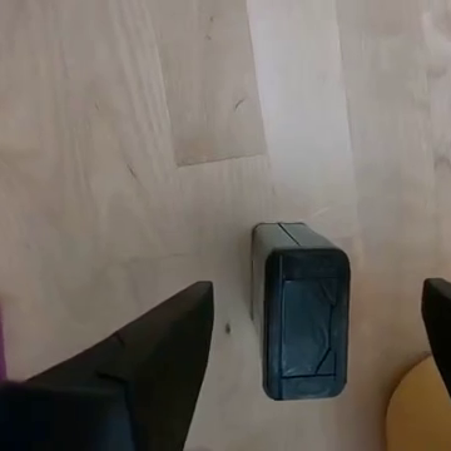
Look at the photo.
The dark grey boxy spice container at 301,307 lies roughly 3 centimetres from the fingertips.
